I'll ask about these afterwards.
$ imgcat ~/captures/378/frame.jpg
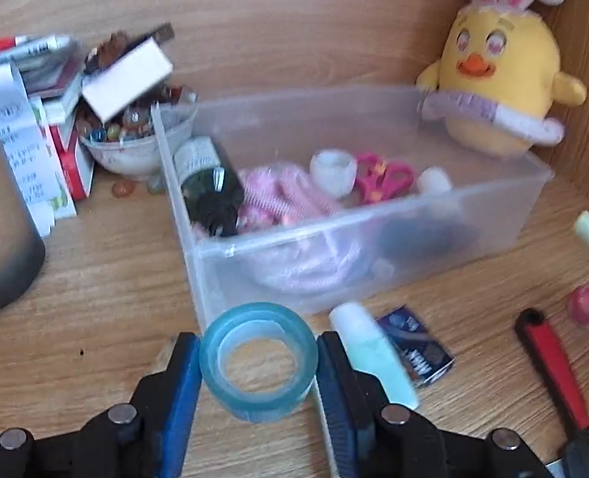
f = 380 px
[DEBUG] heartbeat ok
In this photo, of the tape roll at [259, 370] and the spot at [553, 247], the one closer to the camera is the tape roll at [259, 370].
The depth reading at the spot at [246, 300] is 18.0 cm.
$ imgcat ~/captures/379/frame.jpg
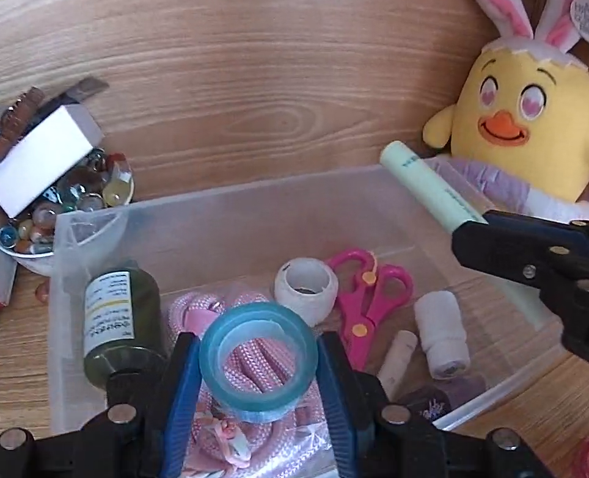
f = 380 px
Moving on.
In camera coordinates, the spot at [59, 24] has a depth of 19.0 cm.
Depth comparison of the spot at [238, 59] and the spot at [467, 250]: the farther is the spot at [238, 59].
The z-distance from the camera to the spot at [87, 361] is 14.1 cm.
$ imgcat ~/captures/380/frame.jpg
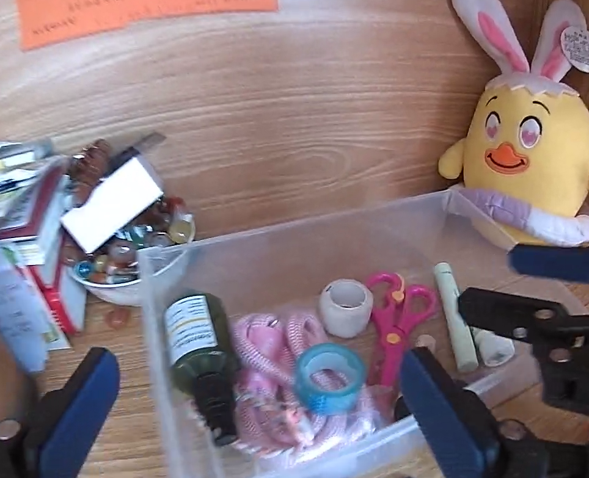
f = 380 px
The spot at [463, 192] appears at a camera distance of 33.5 cm.
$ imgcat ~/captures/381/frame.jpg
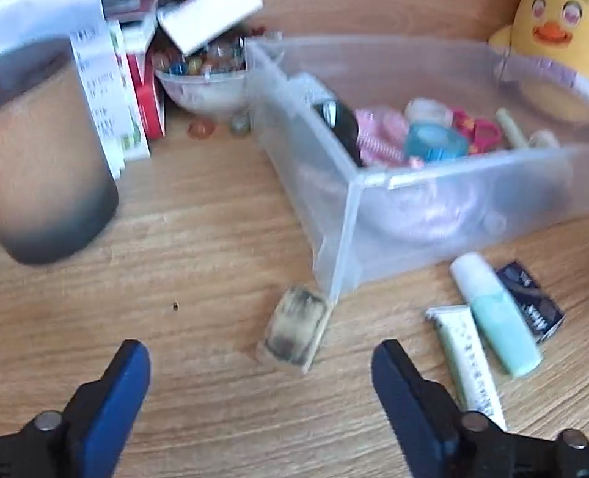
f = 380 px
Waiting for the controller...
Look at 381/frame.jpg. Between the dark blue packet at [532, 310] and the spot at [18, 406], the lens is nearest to the spot at [18, 406].
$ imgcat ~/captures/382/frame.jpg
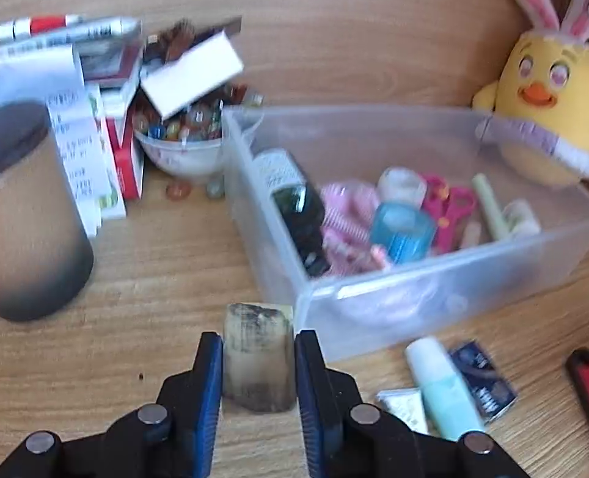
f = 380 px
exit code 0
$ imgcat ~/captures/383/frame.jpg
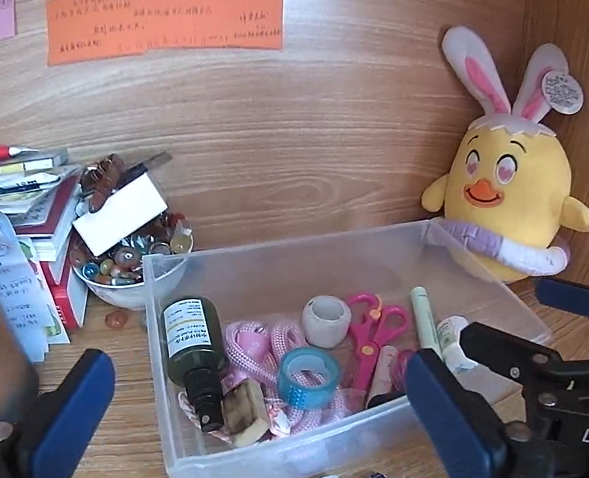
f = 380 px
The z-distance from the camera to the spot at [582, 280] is 34.5 cm.
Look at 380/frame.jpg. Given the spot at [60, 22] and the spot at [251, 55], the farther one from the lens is the spot at [251, 55].
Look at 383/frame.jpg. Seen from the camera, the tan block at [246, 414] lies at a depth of 18.8 cm.
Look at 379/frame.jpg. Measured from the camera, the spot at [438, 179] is 15.7 cm away.
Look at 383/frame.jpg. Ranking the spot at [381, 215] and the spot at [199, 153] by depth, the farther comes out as the spot at [381, 215].
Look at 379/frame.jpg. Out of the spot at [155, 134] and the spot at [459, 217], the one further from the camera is the spot at [155, 134].
